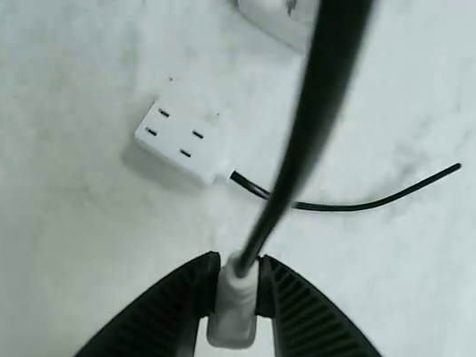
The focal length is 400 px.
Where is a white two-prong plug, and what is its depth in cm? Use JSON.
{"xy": [231, 317], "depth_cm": 12.5}
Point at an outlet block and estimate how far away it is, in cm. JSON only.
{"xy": [181, 138], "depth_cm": 22.9}
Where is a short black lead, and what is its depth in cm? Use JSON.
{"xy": [354, 208], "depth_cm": 22.1}
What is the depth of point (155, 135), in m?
0.229
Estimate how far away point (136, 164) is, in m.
0.228
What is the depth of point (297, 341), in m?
0.094
